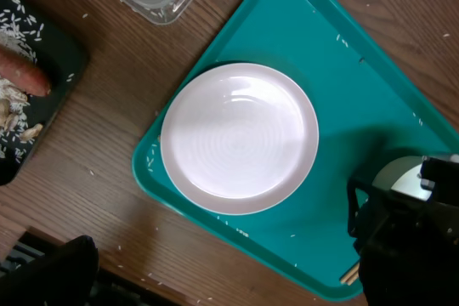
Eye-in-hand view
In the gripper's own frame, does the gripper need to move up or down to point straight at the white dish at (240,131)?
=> Down.
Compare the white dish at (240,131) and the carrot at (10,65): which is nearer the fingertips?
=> The white dish.
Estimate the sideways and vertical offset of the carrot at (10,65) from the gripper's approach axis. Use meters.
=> Left 0.207 m, up 0.034 m.
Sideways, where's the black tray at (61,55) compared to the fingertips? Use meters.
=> Left 0.174 m.
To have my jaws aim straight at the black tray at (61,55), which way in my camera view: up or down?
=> Up.
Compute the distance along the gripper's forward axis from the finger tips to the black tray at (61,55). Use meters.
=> 0.227 m.
